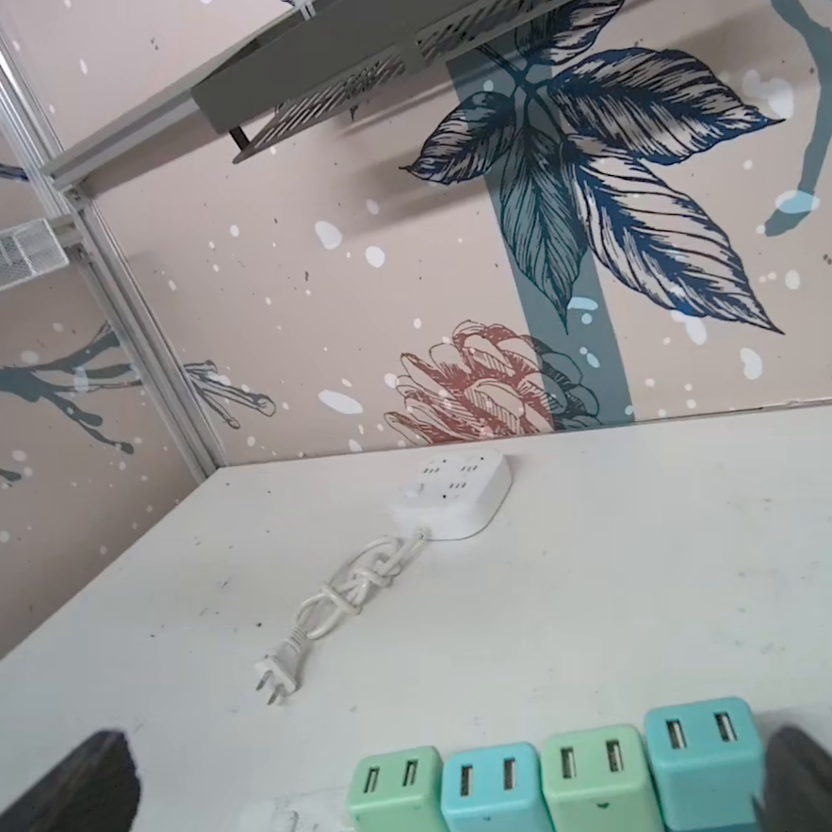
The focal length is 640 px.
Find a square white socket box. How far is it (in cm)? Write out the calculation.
Location: (453, 494)
Edge pixels: (399, 494), (506, 494)
Apparent size = 506 - 399 = 107 px
True size ≈ 9.7 cm
Distance = focal length · true size / apparent size = 640 · 9.7 / 107 = 58.0 cm
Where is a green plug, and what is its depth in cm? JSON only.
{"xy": [397, 780], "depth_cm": 26.7}
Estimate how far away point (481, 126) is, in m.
0.590
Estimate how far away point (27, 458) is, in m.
0.770
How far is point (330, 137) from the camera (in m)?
0.661
